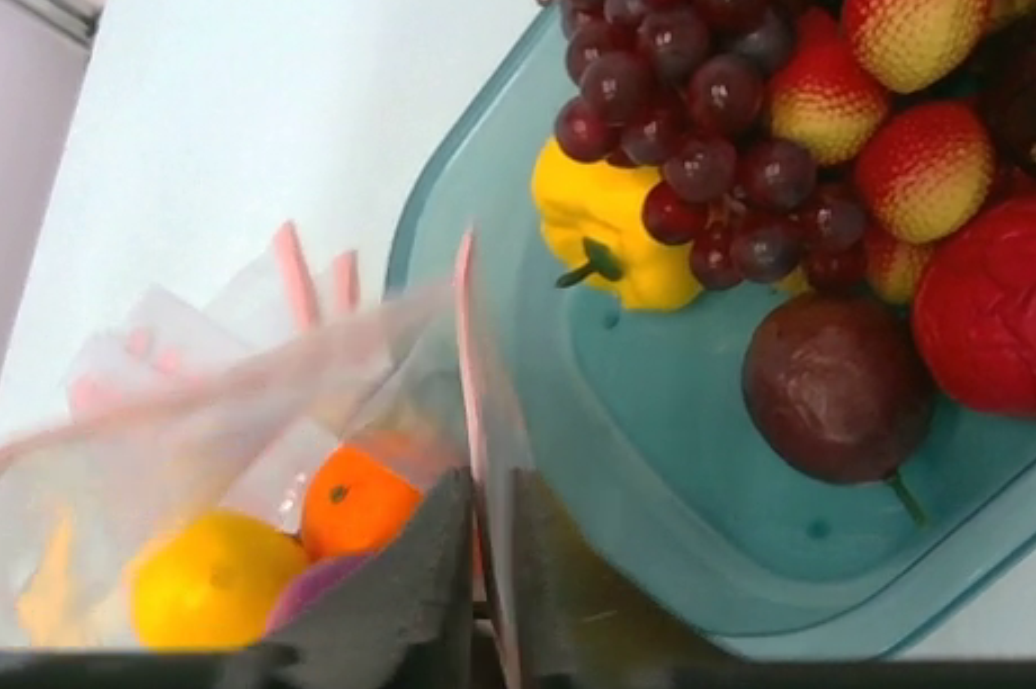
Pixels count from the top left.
Give the pixel coordinates of the tray. If something is missing from the image, reply "none".

x=663, y=543

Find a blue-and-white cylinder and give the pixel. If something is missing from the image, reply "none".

none

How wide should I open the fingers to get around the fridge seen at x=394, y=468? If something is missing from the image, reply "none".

none

